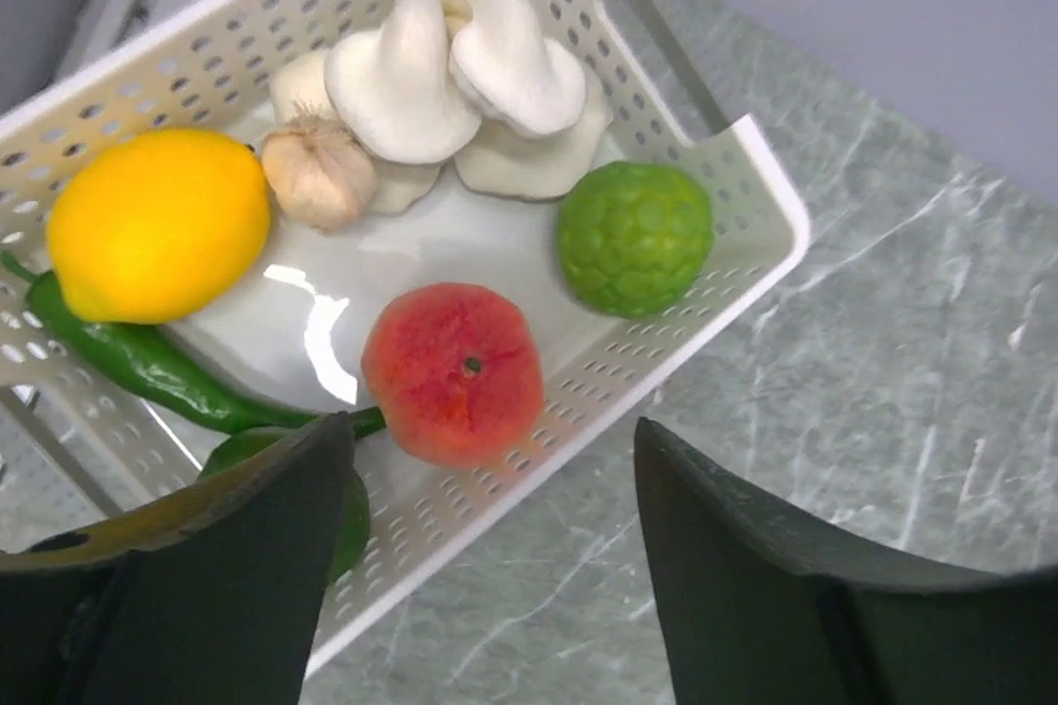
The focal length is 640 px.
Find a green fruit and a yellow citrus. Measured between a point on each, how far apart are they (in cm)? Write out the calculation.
Green fruit: pixel (634, 240), depth ≈ 26.9 cm
Yellow citrus: pixel (159, 223), depth ≈ 23.0 cm
Offset in the image plane ≈ 18.0 cm
Depth offset = 26.9 − 23.0 = 3.9 cm
Straight-line distance = √(offset in the image plane² + depth offset²) = √(18.0² + 3.9²) = 18.4 cm
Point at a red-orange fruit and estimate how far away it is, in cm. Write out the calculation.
Pixel: (453, 375)
Edges: (423, 288), (487, 465)
Size in pixels = √((487 − 423)² + (465 − 288)²) = 188 px
Actual size ≈ 7.5 cm
Depth = focal length × actual size ÷ size in pixels = 640 × 7.5 ÷ 188 = 25.5 cm
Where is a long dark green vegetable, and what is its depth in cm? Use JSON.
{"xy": [134, 360], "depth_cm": 26.0}
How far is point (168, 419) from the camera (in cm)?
28.7
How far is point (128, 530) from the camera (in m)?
0.08
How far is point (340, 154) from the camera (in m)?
0.25
